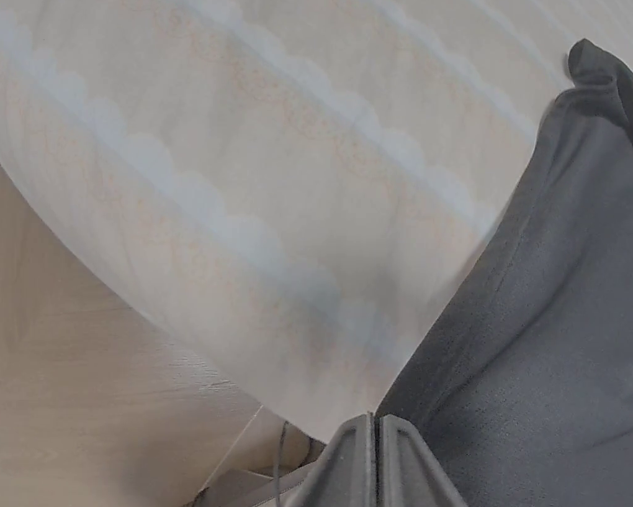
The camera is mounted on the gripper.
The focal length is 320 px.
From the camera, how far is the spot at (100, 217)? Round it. Around 0.13 meters.
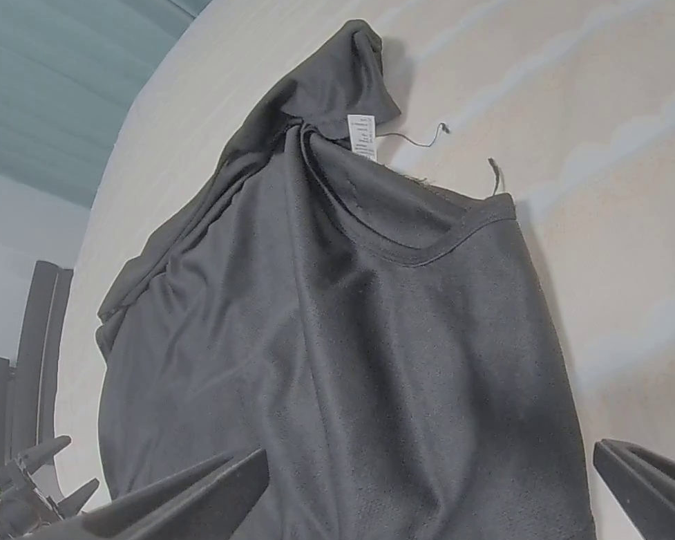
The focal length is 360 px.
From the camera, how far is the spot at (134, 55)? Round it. Around 1.52 meters.
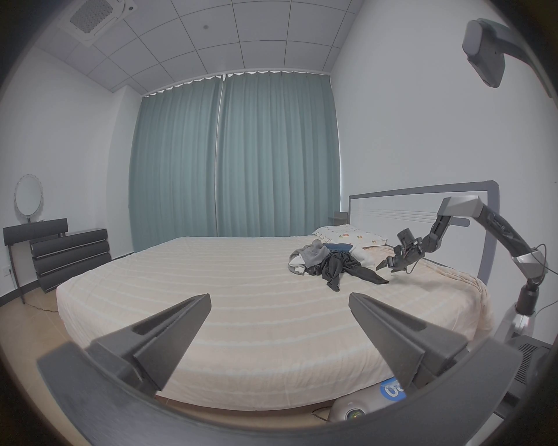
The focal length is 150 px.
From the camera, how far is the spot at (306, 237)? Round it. Around 1.59 meters.
